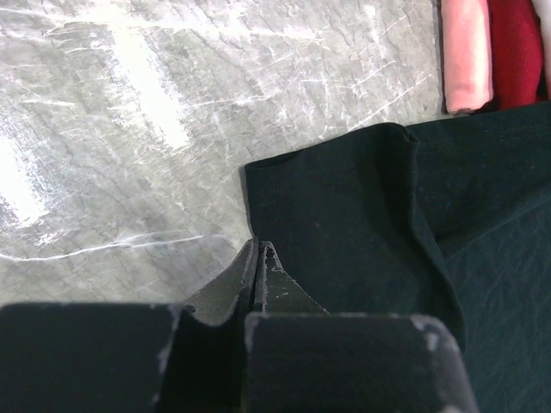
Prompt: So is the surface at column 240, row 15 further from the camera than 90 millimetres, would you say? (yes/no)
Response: yes

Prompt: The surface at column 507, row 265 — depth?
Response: 309 millimetres

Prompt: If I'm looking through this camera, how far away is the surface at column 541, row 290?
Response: 340 millimetres

